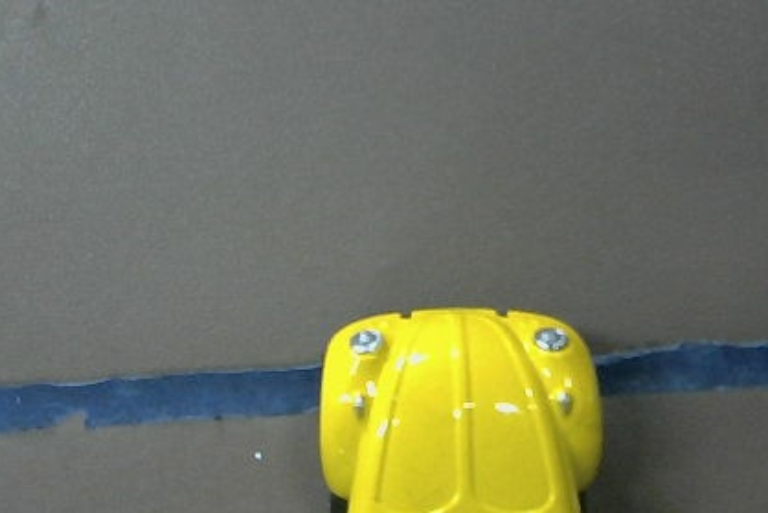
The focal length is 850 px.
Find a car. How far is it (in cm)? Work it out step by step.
Position in the image: (460, 412)
Endpoints: (322, 466), (591, 479)
Apparent size = sqrt((591 - 322)^2 + (479 - 466)^2) = 269 px
Actual size ≈ 4.5 cm
Depth = focal length * actual size / apparent size = 850 * 4.5 / 269 = 14.2 cm
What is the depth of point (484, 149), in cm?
16.9
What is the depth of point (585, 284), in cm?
16.7
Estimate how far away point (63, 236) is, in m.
0.172
